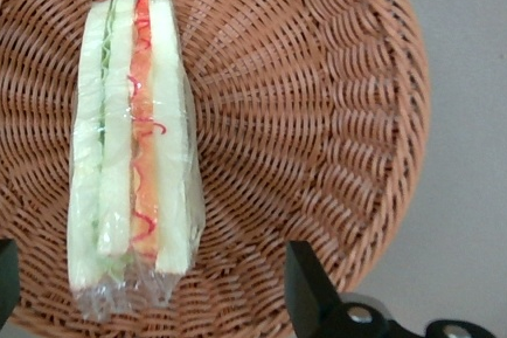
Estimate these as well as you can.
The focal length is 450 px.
What is the separation between the fingertips and the basket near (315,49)?
about 161 mm

where's the sandwich from the tool tip, lateral vertical and depth
left by 13 mm / up by 24 mm / forward by 34 mm

